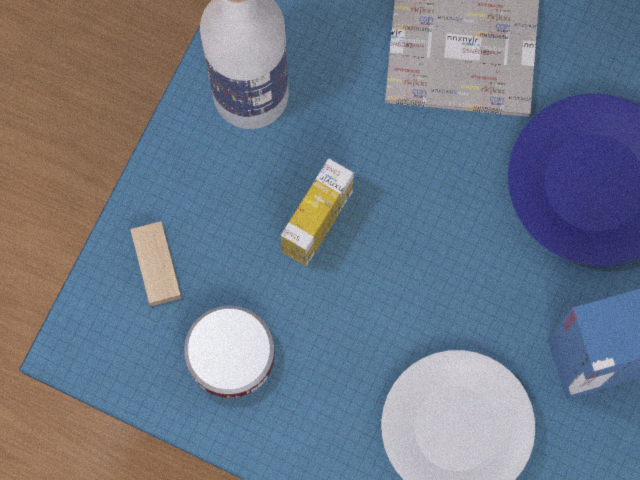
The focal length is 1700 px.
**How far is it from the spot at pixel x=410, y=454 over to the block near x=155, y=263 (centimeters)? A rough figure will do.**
31cm

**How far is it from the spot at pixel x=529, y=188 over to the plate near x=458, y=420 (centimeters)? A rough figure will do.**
24cm

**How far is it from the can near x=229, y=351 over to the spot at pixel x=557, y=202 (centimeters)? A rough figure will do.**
36cm

